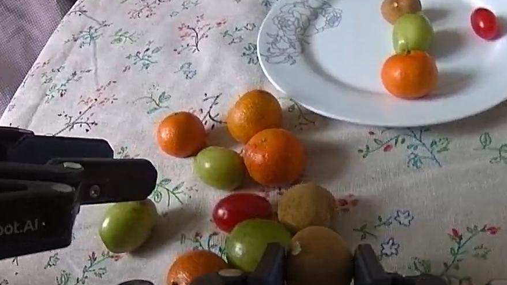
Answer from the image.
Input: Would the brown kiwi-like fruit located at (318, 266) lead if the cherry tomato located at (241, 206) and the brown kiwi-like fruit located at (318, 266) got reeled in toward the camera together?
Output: yes
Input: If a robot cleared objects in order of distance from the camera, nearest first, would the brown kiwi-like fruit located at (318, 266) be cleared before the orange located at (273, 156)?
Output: yes
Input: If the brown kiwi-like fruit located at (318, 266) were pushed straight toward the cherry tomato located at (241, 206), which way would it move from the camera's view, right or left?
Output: left
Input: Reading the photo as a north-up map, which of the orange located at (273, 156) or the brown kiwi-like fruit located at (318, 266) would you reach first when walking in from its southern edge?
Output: the brown kiwi-like fruit
